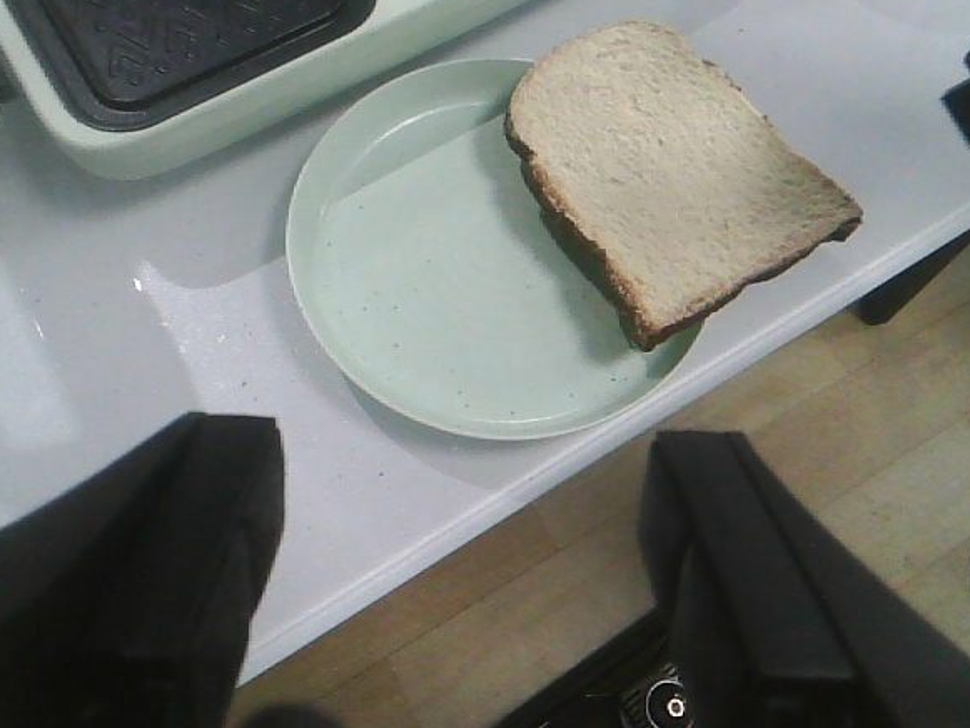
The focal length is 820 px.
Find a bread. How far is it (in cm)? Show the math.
Position in the image: (665, 182)
Edge pixels: (562, 244), (750, 106)
Apparent size = √((750 - 562)² + (244 - 106)²) = 233 px
Actual size ≈ 10.4 cm
Distance from the camera = focal length · actual size / apparent size = 820 · 10.4 / 233 = 36.6 cm
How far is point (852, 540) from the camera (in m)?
1.120
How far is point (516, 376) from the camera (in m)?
0.337
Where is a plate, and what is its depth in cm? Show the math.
Position in the image: (434, 288)
Edge pixels: (359, 102), (570, 429)
Apparent size = √((570 - 359)² + (429 - 102)²) = 389 px
Actual size ≈ 17.2 cm
Distance from the camera = focal length · actual size / apparent size = 820 · 17.2 / 389 = 36.3 cm
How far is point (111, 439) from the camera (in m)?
0.326
